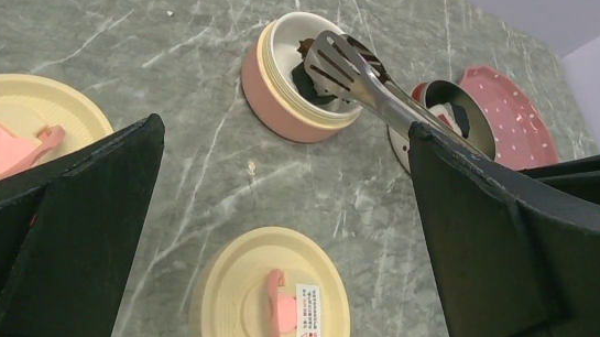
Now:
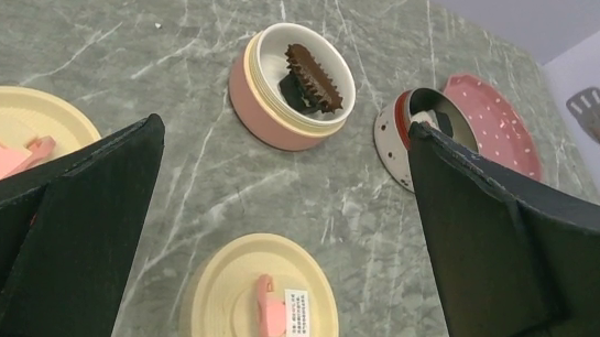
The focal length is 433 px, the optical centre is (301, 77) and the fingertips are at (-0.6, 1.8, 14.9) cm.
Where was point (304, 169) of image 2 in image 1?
[317, 161]
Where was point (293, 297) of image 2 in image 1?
[304, 292]
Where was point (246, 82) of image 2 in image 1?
[258, 72]
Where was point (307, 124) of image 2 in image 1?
[320, 116]
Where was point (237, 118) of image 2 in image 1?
[249, 109]
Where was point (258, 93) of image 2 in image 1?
[271, 83]
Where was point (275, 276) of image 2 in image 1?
[287, 271]
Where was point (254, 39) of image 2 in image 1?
[268, 28]
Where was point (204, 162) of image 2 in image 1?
[215, 153]
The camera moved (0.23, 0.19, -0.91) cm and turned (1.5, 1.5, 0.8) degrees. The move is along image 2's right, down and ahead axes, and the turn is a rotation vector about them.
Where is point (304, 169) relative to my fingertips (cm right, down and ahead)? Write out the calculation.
In image 1: (317, 161)
Lens distortion: small
With the camera's turn undone = (317, 161) rotated by (-1.5, -1.5, -0.8) degrees = (307, 173)
Parallax in y = 173 − 169 = 4 px, too small to triangulate
Estimated depth ≈ 40.6 cm
Right of the camera = (x − centre x) × depth ÷ focal length = (304 − 301) × 40.6 ÷ 433 = 0.3 cm
Down from the camera = (y − centre y) × depth ÷ focal length = (169 − 77) × 40.6 ÷ 433 = 8.6 cm
Offset = (right, down, depth) − fingertips = (0.3, 8.6, 40.6) − (-0.6, 1.8, 14.9) = (0.9, 6.8, 25.7) cm
Between the fingers? no
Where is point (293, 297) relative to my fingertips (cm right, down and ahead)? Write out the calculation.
In image 1: (304, 292)
Lens distortion: small
With the camera's turn undone = (304, 292) rotated by (-1.5, -1.5, -0.8) degrees = (296, 306)
Parallax in y = 306 − 297 = 9 px, too small to triangulate
Estimated depth ≈ 31.0 cm
Right of the camera ≈ -0.5 cm
Down from the camera ≈ 15.9 cm
Offset = (right, down, depth) − fingertips = (-0.5, 15.9, 31.0) − (-0.6, 1.8, 14.9) = (0.1, 14.1, 16.1) cm
Between the fingers? no
